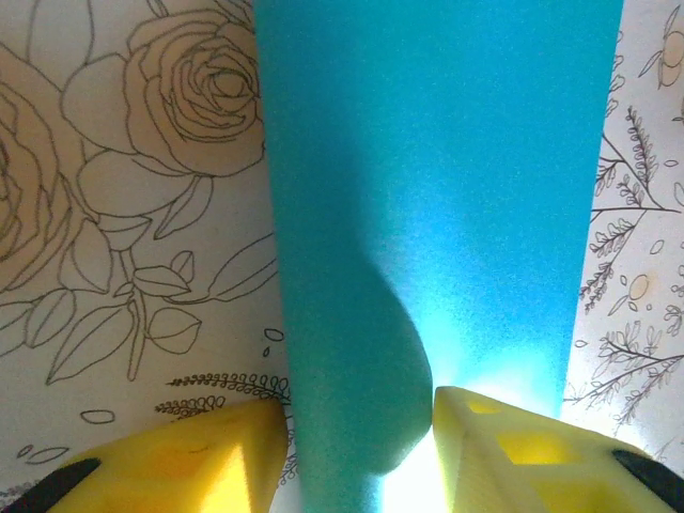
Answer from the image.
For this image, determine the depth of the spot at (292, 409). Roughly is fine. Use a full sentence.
The spot at (292, 409) has a depth from the camera of 9 cm.
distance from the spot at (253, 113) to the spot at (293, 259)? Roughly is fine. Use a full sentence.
The 3D distance between the spot at (253, 113) and the spot at (293, 259) comes to 3 cm.
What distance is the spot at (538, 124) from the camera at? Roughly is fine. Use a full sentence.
The depth of the spot at (538, 124) is 9 cm.
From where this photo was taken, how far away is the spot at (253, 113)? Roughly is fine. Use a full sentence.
The spot at (253, 113) appears at a camera distance of 7 cm.
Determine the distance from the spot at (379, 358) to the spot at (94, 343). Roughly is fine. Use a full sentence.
A string stretched from the spot at (379, 358) to the spot at (94, 343) would measure 5 cm.
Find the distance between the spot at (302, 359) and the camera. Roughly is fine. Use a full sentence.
The spot at (302, 359) is at a depth of 9 cm.
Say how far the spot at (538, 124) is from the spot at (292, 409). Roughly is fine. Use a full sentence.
A string stretched from the spot at (538, 124) to the spot at (292, 409) would measure 8 cm.
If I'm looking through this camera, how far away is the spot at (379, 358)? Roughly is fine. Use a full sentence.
In this image, the depth of the spot at (379, 358) is roughly 9 cm.
